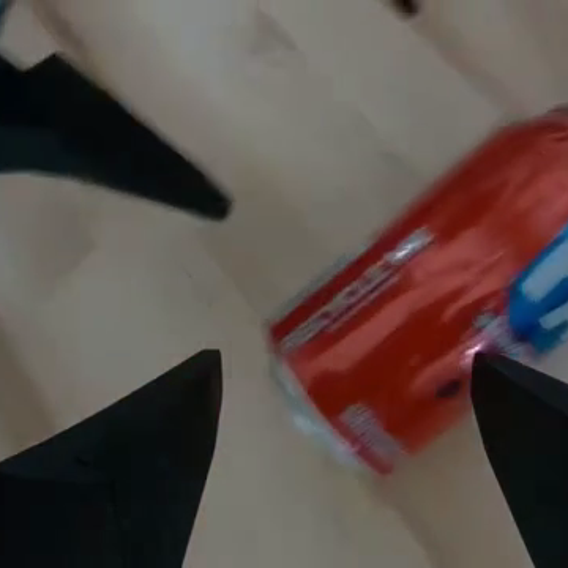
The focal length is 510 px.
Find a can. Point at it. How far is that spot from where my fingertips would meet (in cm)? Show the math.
Where the fingertips would meet: at (358, 379), depth ≈ 11.0 cm
Can: at (519, 246), depth ≈ 13.7 cm
Forward = object depth - fingertip depth = 13.7 - 11.0 = 2.7 cm
Right of the fingertips ≈ 4.6 cm
Down from the fingertips ≈ -3.1 cm
Distance = √(forward² + right² + down²) = √(2.7² + 4.6² + (-3.1)²) = 6.2 cm
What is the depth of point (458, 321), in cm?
14.0
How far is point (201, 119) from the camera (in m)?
0.251
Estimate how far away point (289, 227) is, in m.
0.225
